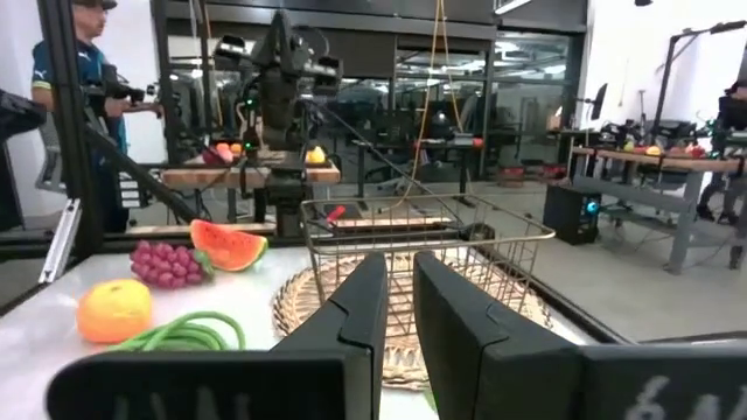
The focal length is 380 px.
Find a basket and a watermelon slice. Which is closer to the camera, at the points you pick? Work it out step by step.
Basket: at (418, 223), depth ≈ 85.3 cm
Watermelon slice: at (235, 249), depth ≈ 61.2 cm
Comparison: 61.2 < 85.3
Answer: watermelon slice
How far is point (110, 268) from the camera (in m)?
0.624
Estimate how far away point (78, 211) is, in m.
0.654
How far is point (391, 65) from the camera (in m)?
4.677
